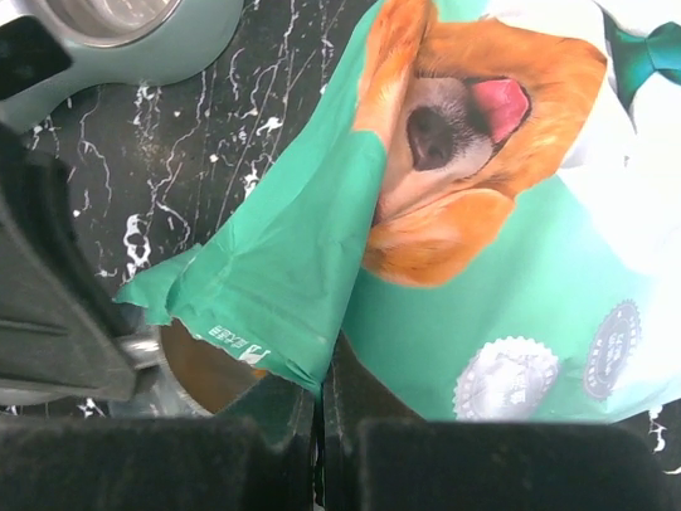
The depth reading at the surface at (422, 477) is three centimetres.
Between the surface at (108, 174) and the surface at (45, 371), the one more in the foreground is the surface at (45, 371).
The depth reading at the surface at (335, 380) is ten centimetres.
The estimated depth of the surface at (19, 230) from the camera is eighteen centimetres.
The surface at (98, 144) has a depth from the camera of forty-two centimetres.
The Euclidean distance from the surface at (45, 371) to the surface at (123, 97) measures twenty-nine centimetres.
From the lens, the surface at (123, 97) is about forty-one centimetres away.
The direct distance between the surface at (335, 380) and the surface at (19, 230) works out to fifteen centimetres.
